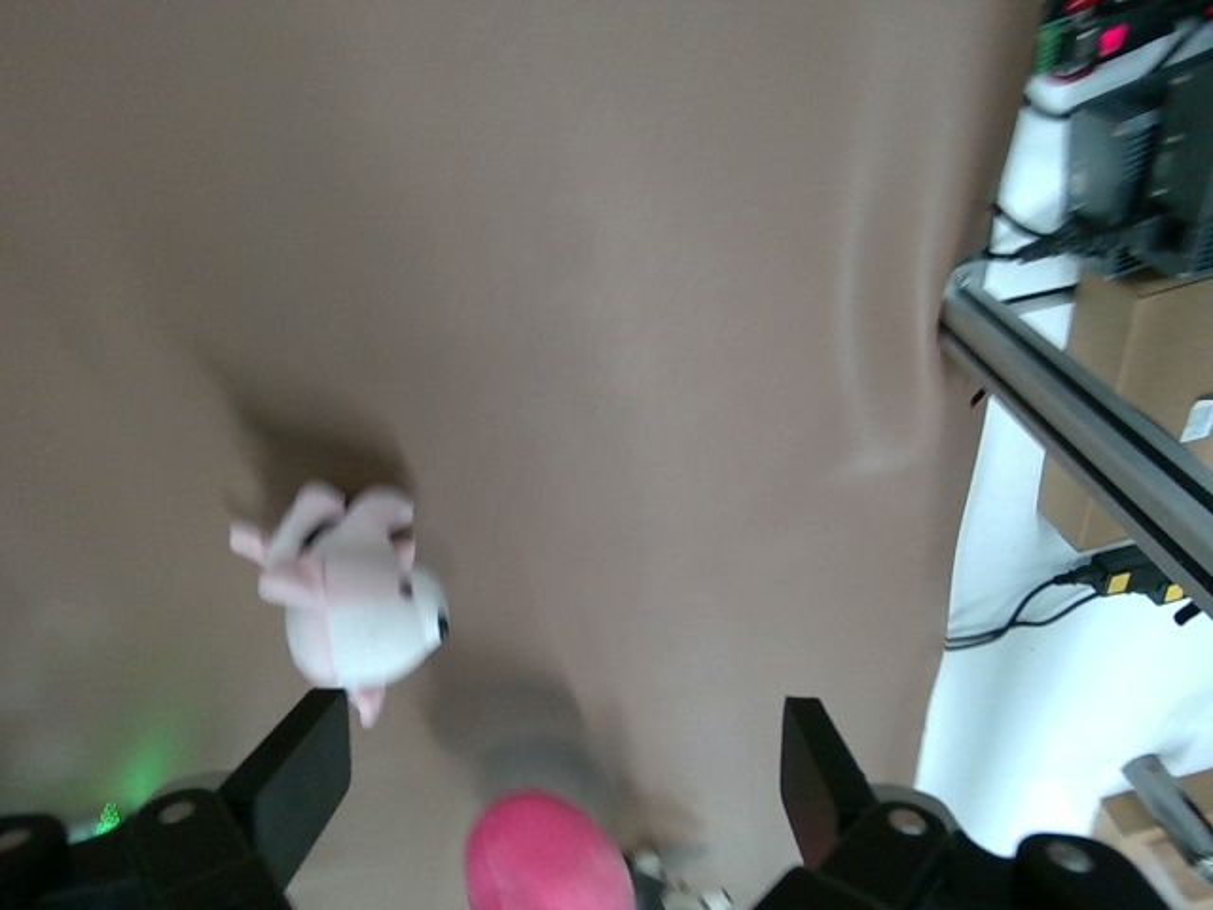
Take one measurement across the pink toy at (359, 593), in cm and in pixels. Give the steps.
Physical span ≈ 15.9 cm
Endpoints: (302, 490), (405, 676)
Span in pixels = √((405 - 302)² + (676 - 490)²) = 213 px
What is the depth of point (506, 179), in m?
0.463
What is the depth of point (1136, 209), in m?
0.488
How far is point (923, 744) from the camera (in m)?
1.018
